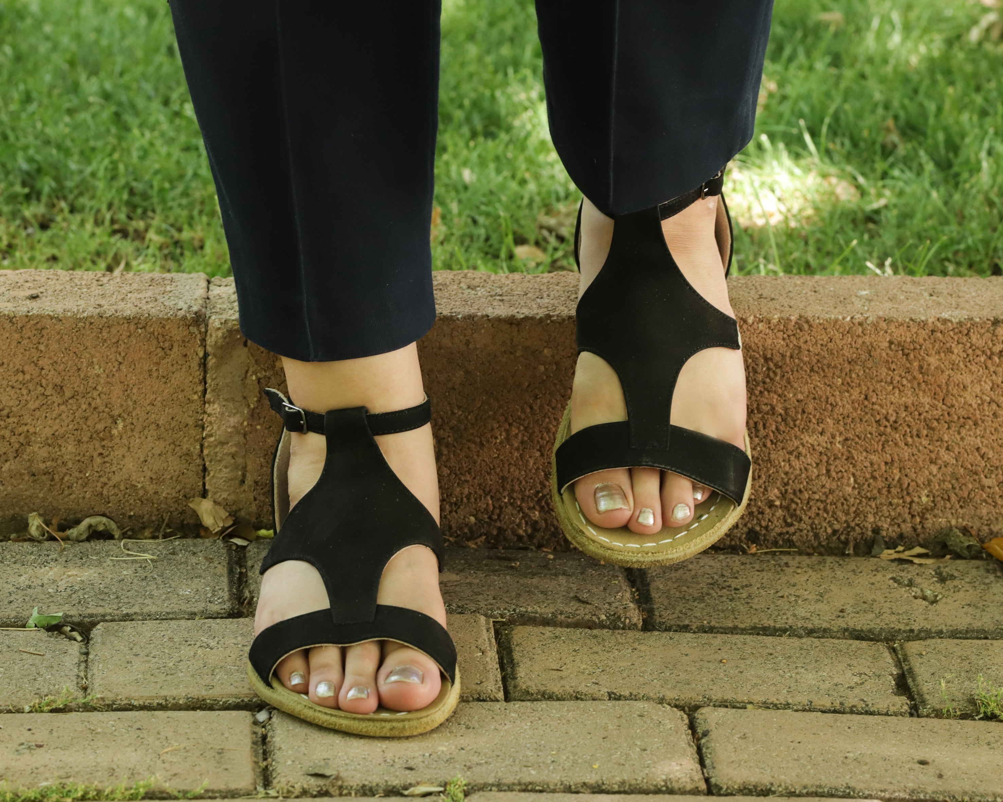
**In the actual world, the toe strap @ x=351, y=635 is how far from the ankle strap @ x=373, y=419?
a. 5.8 centimetres
b. 21.0 centimetres
c. 3.0 centimetres
d. 11.0 centimetres**
d

**What's the actual width across the black sandal @ x=650, y=387?
a. 19.5 centimetres
b. 9.2 centimetres**
b

**Can you estimate how far the paving stone @ x=500, y=750 is from the tan leather sole @ x=360, y=721?
a. 10.6 centimetres
b. 6.5 centimetres
c. 17.3 centimetres
d. 28.2 centimetres**
b

**How long do you think the paving stone @ x=500, y=750 is?
a. 12.1 centimetres
b. 7.8 centimetres
c. 29.8 centimetres
d. 19.0 centimetres**
d

